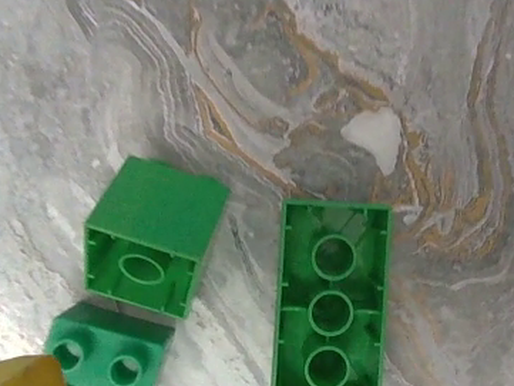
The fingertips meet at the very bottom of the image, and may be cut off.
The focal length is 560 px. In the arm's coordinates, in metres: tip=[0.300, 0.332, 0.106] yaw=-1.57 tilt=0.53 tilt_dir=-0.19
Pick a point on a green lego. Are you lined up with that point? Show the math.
Green lego: at (332, 279)
Where the gripper would land: (315, 311)
Offset right in the image ≈ 0.005 m
Offset up in the image ≈ 0.009 m
Image right, in the arm's axes = (cos(yaw), sin(yaw)) = (cos(-1.57), sin(-1.57)) = (0.001, -1.000)
Image up, in the arm's axes = (-sin(yaw), cos(yaw)) = (1.000, 0.001)
Move = offset right × image right + offset up × image up = 0.005 × (0.001, -1.000) + 0.009 × (1.000, 0.001) = (0.009, -0.005) m
Target = tip + move = (0.300, 0.332) + (0.009, -0.005) = (0.309, 0.327) m
Distance to move = √(0.009² + (-0.005)²) = 0.010 m
Lined up (within 0.02 m)? 0.010 < 0.02, so yes
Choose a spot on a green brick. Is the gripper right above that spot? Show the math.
Green brick: at (108, 351)
Where the gripper would land: (315, 311)
Offset right in the image ≈ -0.058 m
Offset up in the image ≈ -0.010 m
Image right, in the arm's axes = (cos(yaw), sin(yaw)) = (cos(-1.57), sin(-1.57)) = (0.001, -1.000)
Image up, in the arm's axes = (-sin(yaw), cos(yaw)) = (1.000, 0.001)
Move = offset right × image right + offset up × image up = -0.058 × (0.001, -1.000) + (-0.010) × (1.000, 0.001) = (-0.010, 0.058) m
Target = tip + move = (0.300, 0.332) + (-0.010, 0.058) = (0.290, 0.390) m
Distance to move = √((-0.010)² + 0.058²) = 0.059 m
Lined up (within 0.02 m)? 0.059 ≥ 0.02, so no
